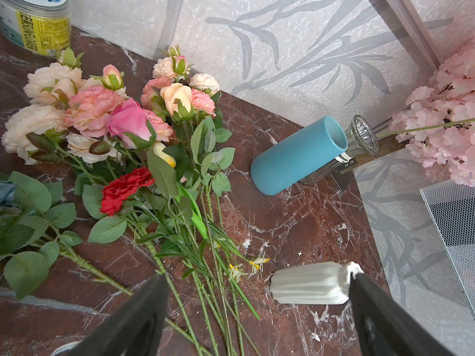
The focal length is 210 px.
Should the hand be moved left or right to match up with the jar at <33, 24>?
Hmm, left.
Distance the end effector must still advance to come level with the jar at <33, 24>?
Estimated 11.5in.
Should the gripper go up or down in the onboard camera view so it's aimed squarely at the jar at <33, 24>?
Direction: up.
